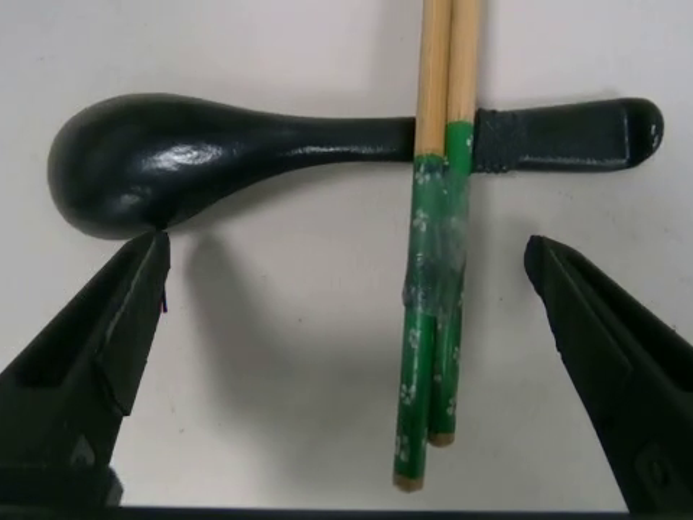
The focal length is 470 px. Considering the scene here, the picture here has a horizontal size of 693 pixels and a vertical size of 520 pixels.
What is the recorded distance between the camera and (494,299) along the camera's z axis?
159mm

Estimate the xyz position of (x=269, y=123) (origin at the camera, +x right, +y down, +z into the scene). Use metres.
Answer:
(-0.022, -0.039, 0.134)

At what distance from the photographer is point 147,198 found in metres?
0.132

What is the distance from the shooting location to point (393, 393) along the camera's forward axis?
0.162m

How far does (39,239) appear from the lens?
159 mm

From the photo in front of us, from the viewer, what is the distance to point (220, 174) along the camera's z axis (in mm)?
133

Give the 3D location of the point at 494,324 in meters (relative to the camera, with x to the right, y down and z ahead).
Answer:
(0.049, 0.021, 0.159)

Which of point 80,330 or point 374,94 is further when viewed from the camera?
point 374,94

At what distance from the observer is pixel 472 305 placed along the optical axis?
0.159 meters

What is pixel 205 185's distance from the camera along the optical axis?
13.3 cm

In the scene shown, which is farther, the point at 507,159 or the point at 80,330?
the point at 507,159

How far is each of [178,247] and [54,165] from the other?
46mm

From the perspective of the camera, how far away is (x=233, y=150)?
0.132m

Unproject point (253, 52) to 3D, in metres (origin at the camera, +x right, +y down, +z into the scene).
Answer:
(-0.034, -0.075, 0.167)

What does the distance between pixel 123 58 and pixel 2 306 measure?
0.099m

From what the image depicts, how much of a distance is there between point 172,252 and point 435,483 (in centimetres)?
12.0

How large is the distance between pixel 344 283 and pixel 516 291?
0.057 metres

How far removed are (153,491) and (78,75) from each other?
0.149 metres

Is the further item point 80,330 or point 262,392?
point 262,392

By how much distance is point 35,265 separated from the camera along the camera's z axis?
0.519ft

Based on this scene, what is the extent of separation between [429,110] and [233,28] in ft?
0.281
